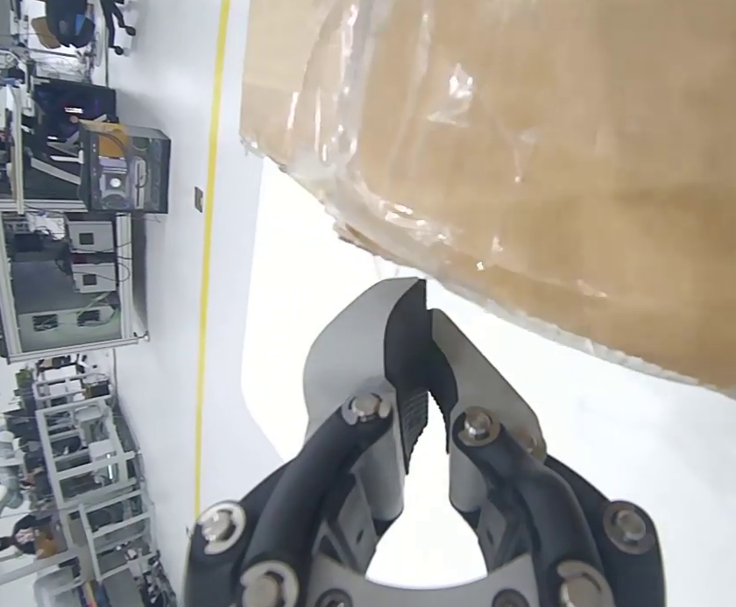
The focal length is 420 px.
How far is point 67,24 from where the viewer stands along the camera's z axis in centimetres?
292.7

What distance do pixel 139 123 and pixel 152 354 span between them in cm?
164.9

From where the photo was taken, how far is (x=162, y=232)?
113.29 inches

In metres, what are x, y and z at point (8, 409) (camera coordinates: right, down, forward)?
(-3.956, 1.164, 4.899)

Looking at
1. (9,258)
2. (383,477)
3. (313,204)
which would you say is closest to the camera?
(383,477)

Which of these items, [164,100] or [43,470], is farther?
[43,470]

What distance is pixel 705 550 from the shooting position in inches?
7.73

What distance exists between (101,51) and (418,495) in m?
4.371

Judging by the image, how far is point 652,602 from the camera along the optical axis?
0.185ft

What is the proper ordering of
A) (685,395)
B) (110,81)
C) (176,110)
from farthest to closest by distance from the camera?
(110,81), (176,110), (685,395)

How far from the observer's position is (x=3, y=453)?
4.278 meters

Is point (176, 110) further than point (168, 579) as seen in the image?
No

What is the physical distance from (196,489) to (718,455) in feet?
10.982

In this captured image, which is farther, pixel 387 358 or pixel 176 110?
pixel 176 110

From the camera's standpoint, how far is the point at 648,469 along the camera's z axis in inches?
8.57

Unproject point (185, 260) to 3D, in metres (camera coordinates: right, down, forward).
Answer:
(-1.062, -0.250, 2.601)

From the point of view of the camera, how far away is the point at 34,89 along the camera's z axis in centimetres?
318.3

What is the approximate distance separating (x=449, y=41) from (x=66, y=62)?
5.047 m

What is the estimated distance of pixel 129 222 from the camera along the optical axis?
3.020 metres

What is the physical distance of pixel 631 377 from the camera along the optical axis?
221 millimetres

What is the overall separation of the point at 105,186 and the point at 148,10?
114.7 centimetres

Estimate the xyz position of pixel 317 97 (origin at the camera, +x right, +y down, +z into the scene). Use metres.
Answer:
(-0.016, -0.064, 0.133)

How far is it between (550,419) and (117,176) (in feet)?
9.419
